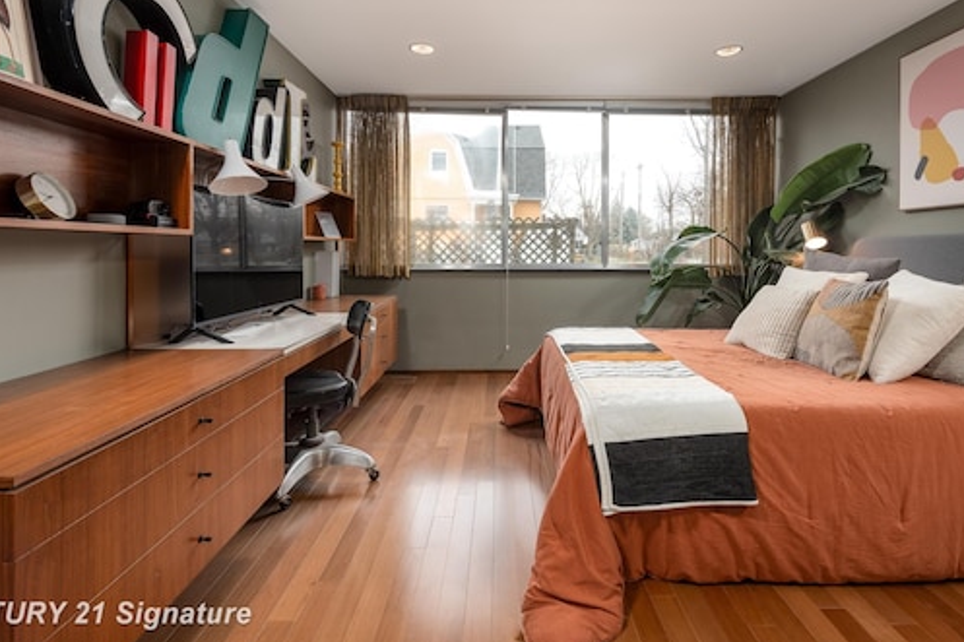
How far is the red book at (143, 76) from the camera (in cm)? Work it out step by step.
Opposite edges: (146, 29), (143, 121)
Actual size ≈ 33.2 cm
Size in the image = √((146 − 143)² + (121 − 29)²) = 92 px
Focal length ≈ 510 px
Distance from the camera = focal length × actual size ÷ size in the image = 510 × 33.2 ÷ 92 = 184.0 cm
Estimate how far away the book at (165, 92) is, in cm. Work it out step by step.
Opposite edges: (168, 42), (164, 129)
Actual size ≈ 32.9 cm
Size in the image = √((168 − 164)² + (129 − 42)²) = 87 px
Distance from the camera = focal length × actual size ÷ size in the image = 510 × 32.9 ÷ 87 = 192.9 cm
